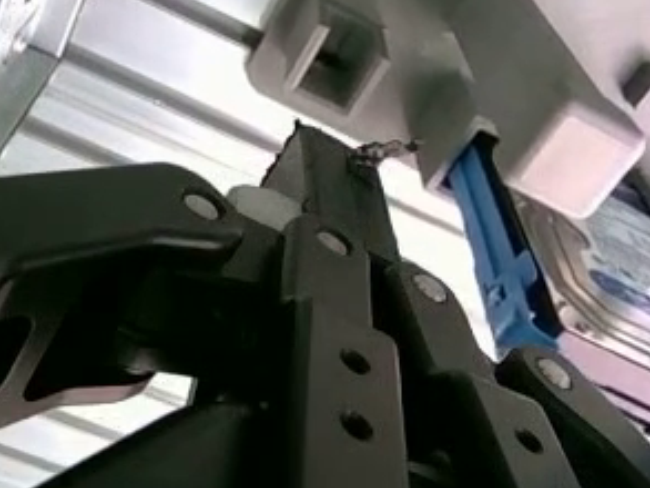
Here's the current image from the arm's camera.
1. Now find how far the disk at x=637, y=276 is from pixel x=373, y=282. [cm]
Best guess: 20 cm.
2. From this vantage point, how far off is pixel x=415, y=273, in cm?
Pixel x=415, y=273 sits about 13 cm away.
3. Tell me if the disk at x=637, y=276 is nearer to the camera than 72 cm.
yes
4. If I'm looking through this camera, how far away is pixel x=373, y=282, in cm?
That's 13 cm.
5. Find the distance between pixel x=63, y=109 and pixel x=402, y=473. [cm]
Straight line: 33 cm.
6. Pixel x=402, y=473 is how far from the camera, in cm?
Roughly 8 cm from the viewpoint.
